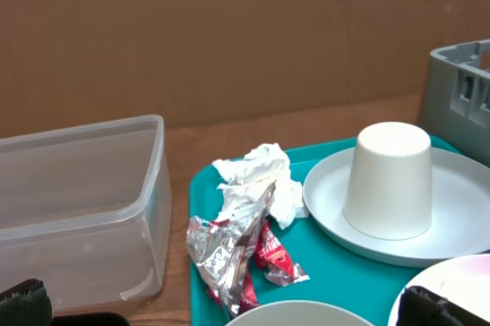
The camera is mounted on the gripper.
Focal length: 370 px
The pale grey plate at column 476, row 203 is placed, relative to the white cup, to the right in this shot.
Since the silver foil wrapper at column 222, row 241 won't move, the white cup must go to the left in the image to meet it.
